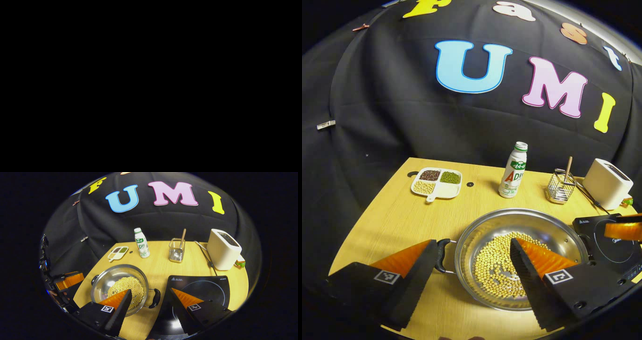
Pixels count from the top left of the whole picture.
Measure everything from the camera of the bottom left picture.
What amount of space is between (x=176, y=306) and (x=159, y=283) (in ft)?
0.795

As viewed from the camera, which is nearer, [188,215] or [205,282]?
[205,282]

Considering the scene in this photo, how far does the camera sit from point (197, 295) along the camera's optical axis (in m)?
0.187

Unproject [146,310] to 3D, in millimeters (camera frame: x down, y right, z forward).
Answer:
(238, -14, 232)

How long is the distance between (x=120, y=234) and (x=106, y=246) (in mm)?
258

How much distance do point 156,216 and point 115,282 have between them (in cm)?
62.0

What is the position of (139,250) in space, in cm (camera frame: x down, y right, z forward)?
(-5.1, -6.3, 45.9)

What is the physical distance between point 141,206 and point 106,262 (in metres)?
0.612

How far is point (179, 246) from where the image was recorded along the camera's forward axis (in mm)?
396

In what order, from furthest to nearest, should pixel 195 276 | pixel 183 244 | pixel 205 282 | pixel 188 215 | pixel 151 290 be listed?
pixel 188 215 > pixel 183 244 > pixel 151 290 > pixel 195 276 > pixel 205 282

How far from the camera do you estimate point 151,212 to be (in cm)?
51.6

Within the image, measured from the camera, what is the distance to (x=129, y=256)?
0.530 meters

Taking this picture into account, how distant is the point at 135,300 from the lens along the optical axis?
0.818 feet

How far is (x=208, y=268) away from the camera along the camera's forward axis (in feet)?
0.998

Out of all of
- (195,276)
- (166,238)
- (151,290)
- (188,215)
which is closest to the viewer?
(195,276)

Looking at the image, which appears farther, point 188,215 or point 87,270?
point 87,270

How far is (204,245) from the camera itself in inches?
17.51

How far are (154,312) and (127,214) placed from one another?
0.796 meters

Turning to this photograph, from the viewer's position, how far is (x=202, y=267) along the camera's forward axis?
0.325 m

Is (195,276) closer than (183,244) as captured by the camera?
Yes

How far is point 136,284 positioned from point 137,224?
58.5 centimetres

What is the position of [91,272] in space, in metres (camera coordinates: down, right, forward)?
(0.142, -0.513, 0.504)

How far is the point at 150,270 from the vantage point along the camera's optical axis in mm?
405
